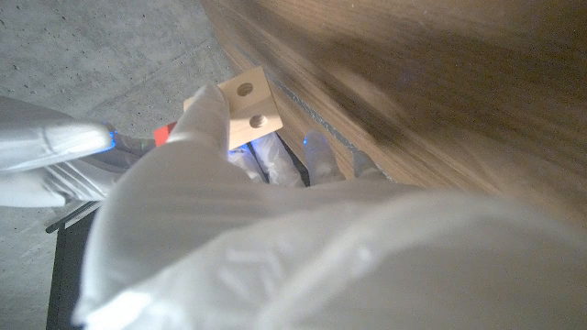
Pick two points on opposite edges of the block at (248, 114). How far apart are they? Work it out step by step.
True span ≈ 3.9 cm
Opposite edges: (235, 77), (256, 137)
Span in the image = √((256 - 235)² + (137 - 77)²) = 64 px
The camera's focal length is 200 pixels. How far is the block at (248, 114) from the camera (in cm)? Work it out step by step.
Depth = focal length · true span / span in the image = 200 · 3.9 / 64 = 12.2 cm
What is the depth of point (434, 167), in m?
0.160
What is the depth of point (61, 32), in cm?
49.0
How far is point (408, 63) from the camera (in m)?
0.132
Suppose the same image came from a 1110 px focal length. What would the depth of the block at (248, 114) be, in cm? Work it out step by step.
Depth = focal length · true span / span in the image = 1110 · 3.9 / 64 = 67.6 cm
